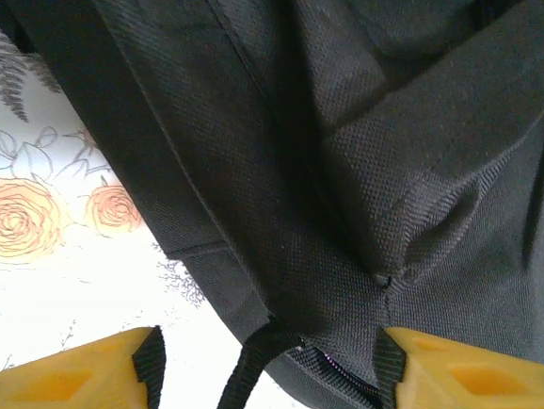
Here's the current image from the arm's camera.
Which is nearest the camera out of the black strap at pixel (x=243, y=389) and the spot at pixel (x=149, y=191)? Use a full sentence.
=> Of the black strap at pixel (x=243, y=389) and the spot at pixel (x=149, y=191), nearest the camera position is the black strap at pixel (x=243, y=389).
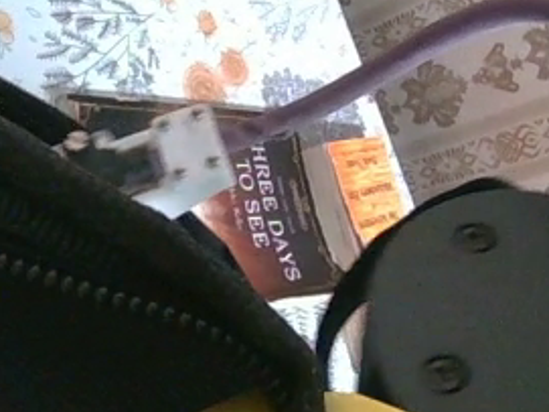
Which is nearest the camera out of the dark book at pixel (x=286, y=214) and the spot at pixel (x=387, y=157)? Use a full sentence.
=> Of the dark book at pixel (x=286, y=214) and the spot at pixel (x=387, y=157), nearest the camera position is the dark book at pixel (x=286, y=214).
